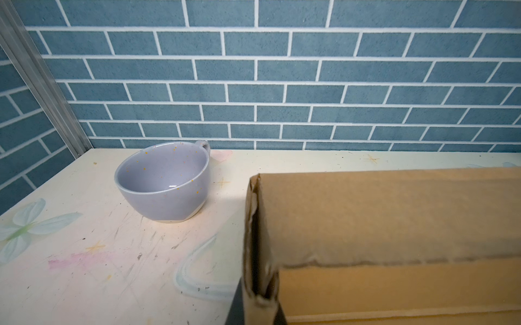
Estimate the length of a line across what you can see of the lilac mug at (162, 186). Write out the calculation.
Actual span ≈ 12.1 cm
Endpoints: (162, 143), (162, 221)
Apparent span = 221 − 143 = 78 px
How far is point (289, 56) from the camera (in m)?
0.359
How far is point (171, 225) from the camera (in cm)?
27.3
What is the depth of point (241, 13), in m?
0.320
